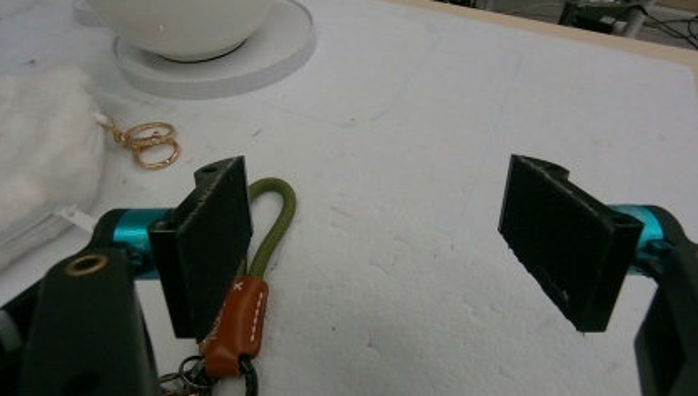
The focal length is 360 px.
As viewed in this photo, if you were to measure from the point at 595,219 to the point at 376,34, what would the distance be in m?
0.296

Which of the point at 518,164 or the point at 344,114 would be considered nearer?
the point at 518,164

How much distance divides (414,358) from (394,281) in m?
0.034

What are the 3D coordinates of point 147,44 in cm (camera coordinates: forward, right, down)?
(24.6, -13.8, -10.6)

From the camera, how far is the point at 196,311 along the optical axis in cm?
7.9

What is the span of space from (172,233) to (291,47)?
0.813 ft

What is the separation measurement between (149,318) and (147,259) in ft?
0.311

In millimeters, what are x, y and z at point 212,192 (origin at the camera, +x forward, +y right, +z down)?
(89, -33, -1)

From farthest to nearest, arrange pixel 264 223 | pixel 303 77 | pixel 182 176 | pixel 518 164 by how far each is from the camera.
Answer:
pixel 303 77
pixel 182 176
pixel 264 223
pixel 518 164

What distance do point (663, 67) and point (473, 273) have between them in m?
0.264

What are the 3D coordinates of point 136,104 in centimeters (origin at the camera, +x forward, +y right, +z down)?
(26.1, -15.5, -6.8)

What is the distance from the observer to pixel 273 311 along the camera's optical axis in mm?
157

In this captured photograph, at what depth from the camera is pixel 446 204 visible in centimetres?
19.5

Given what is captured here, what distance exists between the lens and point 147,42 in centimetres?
24.3

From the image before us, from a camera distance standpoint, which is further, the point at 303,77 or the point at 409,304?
the point at 303,77

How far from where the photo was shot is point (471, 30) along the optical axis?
13.06 inches

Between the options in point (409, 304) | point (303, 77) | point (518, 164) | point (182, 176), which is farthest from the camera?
point (303, 77)

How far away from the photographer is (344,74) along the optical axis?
0.283 meters

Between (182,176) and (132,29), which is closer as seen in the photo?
(182,176)

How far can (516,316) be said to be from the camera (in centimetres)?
15.4

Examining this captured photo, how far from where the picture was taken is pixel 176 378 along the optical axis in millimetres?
136

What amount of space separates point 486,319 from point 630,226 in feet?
0.305

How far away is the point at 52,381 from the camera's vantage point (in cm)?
4.4
